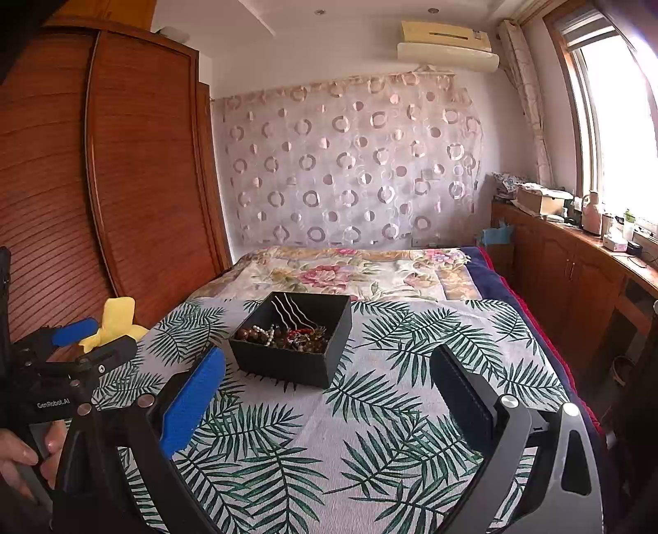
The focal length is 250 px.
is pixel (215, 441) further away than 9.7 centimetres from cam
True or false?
True.

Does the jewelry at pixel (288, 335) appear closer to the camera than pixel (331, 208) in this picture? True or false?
True.

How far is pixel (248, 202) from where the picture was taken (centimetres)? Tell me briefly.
The depth of pixel (248, 202) is 220.7 centimetres.

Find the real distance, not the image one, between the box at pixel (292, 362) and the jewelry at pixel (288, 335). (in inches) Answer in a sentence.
The distance of the box at pixel (292, 362) from the jewelry at pixel (288, 335) is about 2.4 inches.

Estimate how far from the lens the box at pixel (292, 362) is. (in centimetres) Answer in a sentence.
Measured from the camera, the box at pixel (292, 362) is 26.9 centimetres away.

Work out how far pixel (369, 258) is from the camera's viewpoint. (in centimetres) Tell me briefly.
Pixel (369, 258) lies at roughly 141.4 centimetres from the camera.

